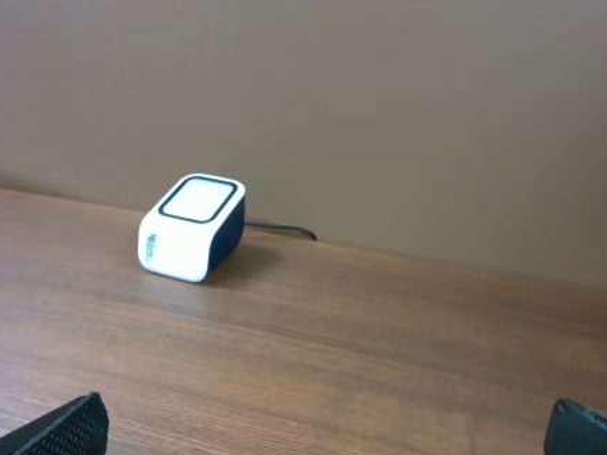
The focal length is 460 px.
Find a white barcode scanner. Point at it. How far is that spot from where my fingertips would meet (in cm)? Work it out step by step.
Where the fingertips would meet: at (325, 419), depth ≈ 9.5 cm
White barcode scanner: at (192, 226), depth ≈ 49.6 cm
Ahead = object depth − fingertip depth = 49.6 − 9.5 = 40.1 cm
Right of the fingertips ≈ -14.6 cm
Down from the fingertips ≈ -6.3 cm
Distance = √(ahead² + right² + down²) = √(40.1² + (-14.6)² + (-6.3)²) = 43.1 cm
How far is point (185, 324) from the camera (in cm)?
43.6
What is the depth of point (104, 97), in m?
0.627
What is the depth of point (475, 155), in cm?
56.5
